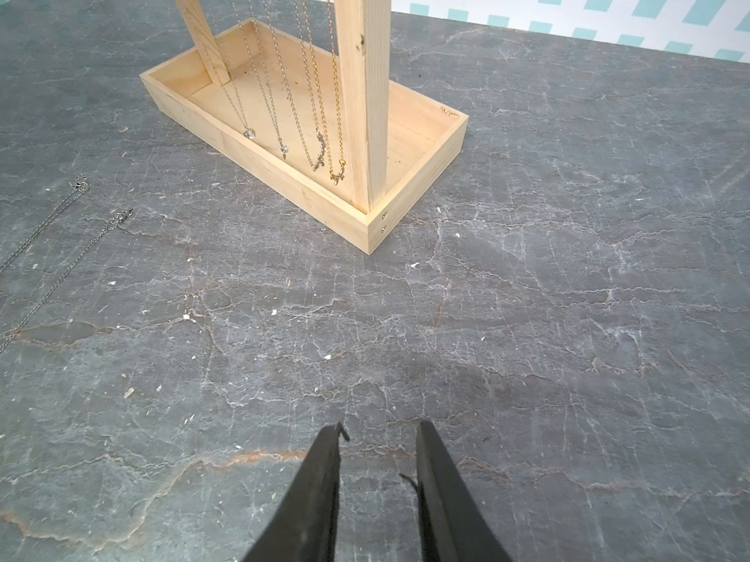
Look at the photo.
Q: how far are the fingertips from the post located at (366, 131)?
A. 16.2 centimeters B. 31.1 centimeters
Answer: A
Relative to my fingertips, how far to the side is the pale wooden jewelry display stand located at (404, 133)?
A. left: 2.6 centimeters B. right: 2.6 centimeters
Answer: B
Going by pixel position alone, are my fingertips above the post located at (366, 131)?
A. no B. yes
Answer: A
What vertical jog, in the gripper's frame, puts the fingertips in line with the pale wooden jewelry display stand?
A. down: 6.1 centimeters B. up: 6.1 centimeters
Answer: B
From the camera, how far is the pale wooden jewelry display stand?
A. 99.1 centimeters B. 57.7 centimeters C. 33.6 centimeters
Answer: C
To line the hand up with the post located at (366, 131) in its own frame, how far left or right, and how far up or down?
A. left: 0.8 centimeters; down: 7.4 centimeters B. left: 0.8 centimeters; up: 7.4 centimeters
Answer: B
